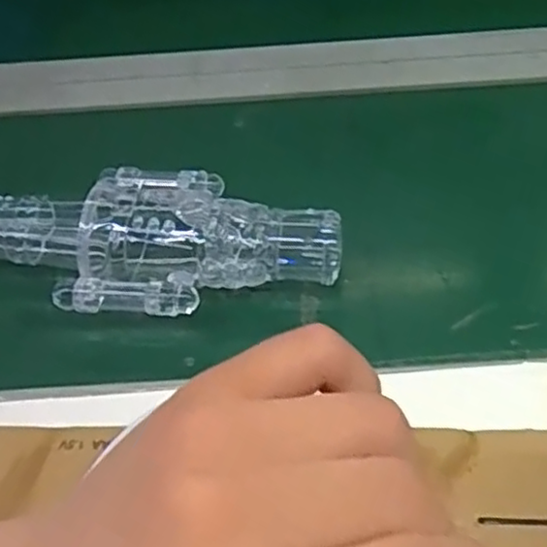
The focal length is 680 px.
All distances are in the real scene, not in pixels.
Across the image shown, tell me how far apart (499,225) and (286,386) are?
1.569 feet

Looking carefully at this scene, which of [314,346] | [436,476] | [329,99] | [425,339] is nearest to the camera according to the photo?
[314,346]

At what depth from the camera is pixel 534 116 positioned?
0.603 metres

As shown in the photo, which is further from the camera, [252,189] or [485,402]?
[252,189]

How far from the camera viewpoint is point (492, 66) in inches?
25.06

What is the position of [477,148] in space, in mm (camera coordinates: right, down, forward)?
(185, -113, 607)

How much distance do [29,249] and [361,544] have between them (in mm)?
406

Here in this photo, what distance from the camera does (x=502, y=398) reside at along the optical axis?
16.81 inches

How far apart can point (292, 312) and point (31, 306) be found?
0.651 feet

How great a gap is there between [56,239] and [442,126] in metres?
0.342

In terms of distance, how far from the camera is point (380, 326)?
480 mm

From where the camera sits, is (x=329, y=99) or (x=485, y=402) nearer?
(x=485, y=402)

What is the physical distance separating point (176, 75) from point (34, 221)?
0.913 feet

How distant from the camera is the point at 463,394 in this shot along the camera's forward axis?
429 mm

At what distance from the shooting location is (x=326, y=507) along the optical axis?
155mm

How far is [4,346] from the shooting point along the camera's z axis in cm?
55.2

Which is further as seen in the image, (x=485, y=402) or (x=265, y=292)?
(x=265, y=292)

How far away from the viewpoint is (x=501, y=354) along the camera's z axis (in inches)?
17.85

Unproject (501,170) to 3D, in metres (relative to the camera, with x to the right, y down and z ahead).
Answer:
(0.208, -0.094, 0.608)

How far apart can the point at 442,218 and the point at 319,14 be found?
21.46 inches

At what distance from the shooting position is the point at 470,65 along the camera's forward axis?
64.0cm

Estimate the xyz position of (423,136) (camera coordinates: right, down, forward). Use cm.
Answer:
(13.4, -12.3, 59.7)

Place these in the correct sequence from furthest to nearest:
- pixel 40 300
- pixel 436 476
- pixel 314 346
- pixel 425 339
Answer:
1. pixel 40 300
2. pixel 425 339
3. pixel 436 476
4. pixel 314 346
